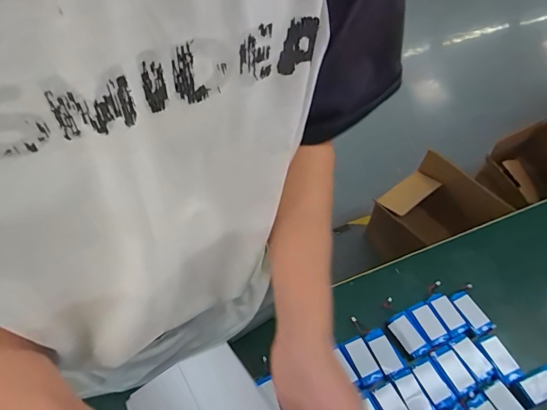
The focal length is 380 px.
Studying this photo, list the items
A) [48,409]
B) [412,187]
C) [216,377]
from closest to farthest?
[48,409]
[216,377]
[412,187]

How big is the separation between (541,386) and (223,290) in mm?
495

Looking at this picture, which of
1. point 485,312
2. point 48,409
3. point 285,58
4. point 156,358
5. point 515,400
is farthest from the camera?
point 485,312

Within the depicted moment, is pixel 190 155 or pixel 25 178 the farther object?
pixel 190 155

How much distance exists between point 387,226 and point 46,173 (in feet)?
3.452

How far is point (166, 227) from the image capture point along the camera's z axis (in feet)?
0.890

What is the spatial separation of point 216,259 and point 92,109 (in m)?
0.201

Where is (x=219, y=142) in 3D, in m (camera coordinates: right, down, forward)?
(-0.037, -0.043, 0.262)

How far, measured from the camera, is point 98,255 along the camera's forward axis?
0.267m

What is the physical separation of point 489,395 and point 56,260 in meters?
0.580

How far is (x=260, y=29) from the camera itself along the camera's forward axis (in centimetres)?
21.7

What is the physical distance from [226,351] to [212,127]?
0.808 feet

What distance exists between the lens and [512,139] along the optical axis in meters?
1.425

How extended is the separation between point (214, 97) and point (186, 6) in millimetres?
56

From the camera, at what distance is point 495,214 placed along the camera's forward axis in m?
1.080

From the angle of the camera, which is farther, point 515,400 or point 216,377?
point 515,400

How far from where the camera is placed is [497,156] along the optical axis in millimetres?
1466

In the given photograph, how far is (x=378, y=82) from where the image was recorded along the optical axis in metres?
0.383

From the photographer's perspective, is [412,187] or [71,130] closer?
[71,130]

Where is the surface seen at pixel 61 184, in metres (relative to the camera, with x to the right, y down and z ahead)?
(-0.116, -0.011, 0.206)

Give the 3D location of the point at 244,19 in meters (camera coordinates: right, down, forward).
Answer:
(-0.016, -0.101, 0.205)

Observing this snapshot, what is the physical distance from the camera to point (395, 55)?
0.381 meters

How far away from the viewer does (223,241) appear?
0.346 m
